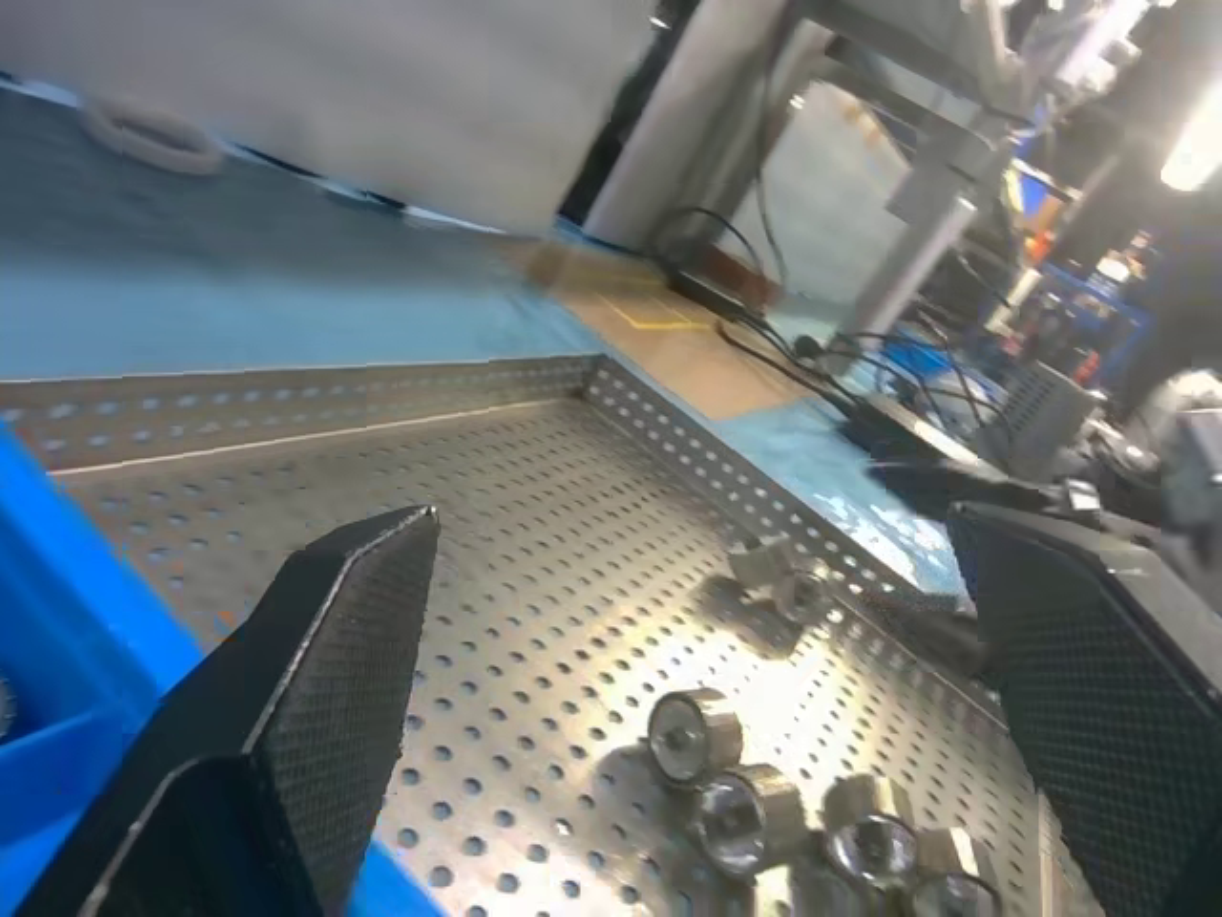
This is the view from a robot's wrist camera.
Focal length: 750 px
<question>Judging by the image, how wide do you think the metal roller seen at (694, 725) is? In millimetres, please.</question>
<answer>32 mm</answer>
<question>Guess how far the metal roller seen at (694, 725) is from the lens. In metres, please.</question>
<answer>0.27 m</answer>
